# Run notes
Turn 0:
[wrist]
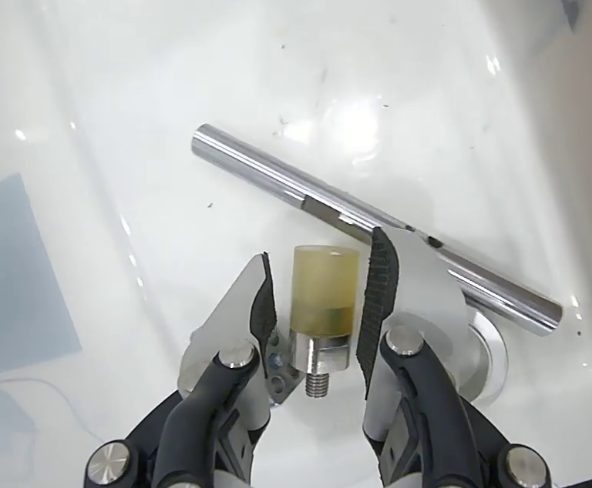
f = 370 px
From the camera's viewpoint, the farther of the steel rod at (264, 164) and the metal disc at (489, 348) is the steel rod.
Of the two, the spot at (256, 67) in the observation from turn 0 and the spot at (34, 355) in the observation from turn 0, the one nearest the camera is the spot at (256, 67) in the observation from turn 0.
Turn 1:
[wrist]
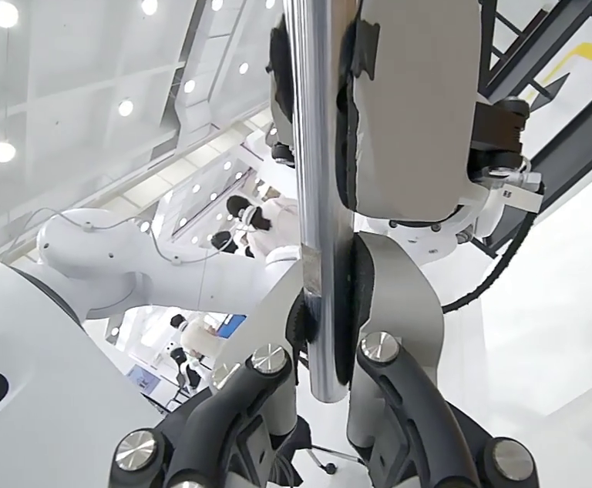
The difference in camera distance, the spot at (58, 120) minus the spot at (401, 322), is 148.5 inches.
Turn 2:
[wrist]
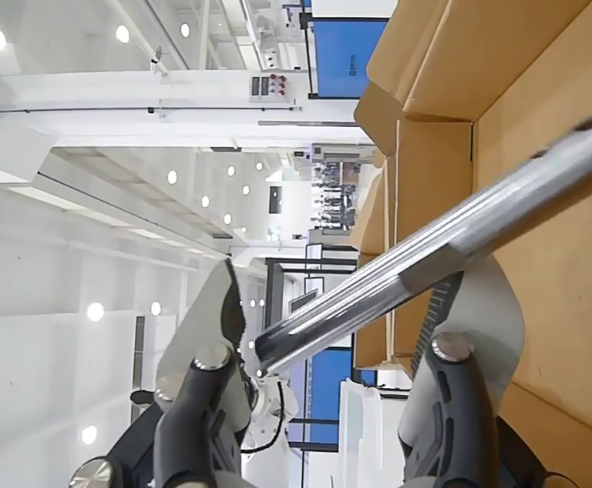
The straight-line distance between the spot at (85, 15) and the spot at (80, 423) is 175.7 inches.
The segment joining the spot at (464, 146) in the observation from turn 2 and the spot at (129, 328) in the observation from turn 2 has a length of 213.6 inches.
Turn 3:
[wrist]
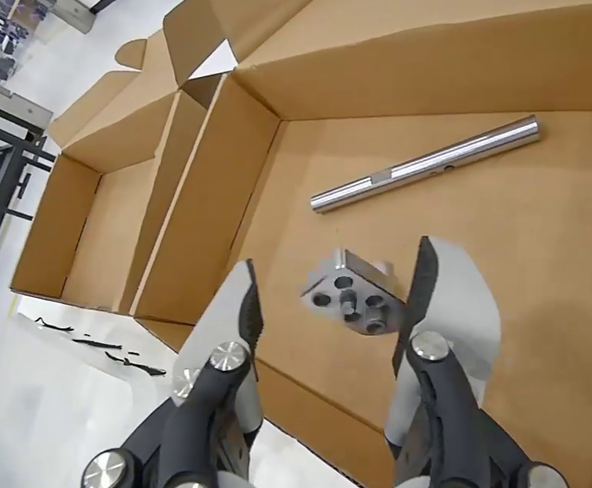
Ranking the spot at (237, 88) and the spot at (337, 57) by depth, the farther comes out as the spot at (237, 88).
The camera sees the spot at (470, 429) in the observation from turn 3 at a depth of 2.6 inches.
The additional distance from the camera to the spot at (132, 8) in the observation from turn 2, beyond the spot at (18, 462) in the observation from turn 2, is 43.9 inches.
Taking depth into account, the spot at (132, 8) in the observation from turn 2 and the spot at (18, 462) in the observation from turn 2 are 191.8 inches apart.
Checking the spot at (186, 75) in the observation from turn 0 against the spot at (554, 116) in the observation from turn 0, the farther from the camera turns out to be the spot at (186, 75) in the observation from turn 0.
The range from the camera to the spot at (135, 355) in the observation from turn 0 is 7.7 inches.
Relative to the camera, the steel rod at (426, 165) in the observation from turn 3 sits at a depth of 9.1 inches.
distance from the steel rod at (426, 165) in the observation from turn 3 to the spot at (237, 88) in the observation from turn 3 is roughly 6.8 inches
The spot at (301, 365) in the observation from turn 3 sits 10.0 inches from the camera.
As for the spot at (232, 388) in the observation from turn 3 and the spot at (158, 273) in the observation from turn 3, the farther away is the spot at (158, 273) in the observation from turn 3.
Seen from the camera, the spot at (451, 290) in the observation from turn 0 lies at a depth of 3.8 inches.
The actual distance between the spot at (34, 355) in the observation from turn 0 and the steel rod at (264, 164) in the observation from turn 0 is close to 6.8 inches.
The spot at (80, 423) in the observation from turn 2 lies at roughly 165.7 inches from the camera.
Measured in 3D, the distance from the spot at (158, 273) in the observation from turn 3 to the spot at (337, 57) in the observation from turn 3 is 8.1 inches.
